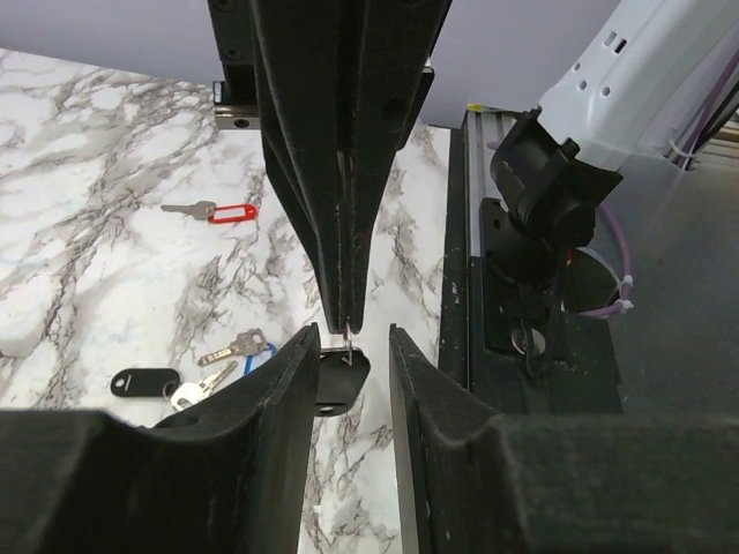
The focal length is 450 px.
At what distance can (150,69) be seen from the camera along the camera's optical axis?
0.644 metres

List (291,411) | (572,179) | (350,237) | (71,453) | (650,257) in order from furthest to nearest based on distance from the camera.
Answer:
1. (650,257)
2. (572,179)
3. (350,237)
4. (291,411)
5. (71,453)

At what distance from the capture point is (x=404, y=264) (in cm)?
43.5

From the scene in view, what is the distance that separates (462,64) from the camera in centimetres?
60.0

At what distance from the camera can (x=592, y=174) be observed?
0.319 metres

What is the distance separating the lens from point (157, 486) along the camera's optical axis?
44 millimetres

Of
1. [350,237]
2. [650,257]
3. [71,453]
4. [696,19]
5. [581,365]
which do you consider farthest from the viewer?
[650,257]

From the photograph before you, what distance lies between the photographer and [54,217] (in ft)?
1.376

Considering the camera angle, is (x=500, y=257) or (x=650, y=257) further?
(x=650, y=257)

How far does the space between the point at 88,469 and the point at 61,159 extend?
0.557 m

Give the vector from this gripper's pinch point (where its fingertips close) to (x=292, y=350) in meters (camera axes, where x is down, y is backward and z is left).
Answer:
(-0.001, 0.029, 0.015)

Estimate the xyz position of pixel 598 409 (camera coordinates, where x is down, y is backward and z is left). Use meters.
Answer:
(0.100, -0.354, -0.178)

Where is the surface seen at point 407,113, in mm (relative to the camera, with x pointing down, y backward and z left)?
(-50, -133, -10)

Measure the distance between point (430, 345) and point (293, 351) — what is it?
271 mm

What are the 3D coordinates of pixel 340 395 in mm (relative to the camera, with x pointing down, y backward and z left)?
(44, -178, 13)

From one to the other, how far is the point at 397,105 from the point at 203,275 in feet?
1.023

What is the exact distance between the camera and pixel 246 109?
17.6 cm

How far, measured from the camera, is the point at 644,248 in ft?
1.606

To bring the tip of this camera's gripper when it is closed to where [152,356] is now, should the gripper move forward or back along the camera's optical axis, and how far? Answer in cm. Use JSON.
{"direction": "forward", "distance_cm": 19.1}

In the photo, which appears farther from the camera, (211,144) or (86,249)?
(211,144)

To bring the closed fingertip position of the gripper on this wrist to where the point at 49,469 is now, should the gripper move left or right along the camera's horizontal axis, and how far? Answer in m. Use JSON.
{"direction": "left", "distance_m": 0.016}

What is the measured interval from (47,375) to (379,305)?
0.256 meters

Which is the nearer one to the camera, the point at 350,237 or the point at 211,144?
the point at 350,237

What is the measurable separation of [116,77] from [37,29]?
0.516ft

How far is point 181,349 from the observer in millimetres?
348

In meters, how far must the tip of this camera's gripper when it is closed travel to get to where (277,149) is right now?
0.073

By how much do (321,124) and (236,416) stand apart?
8.6 cm
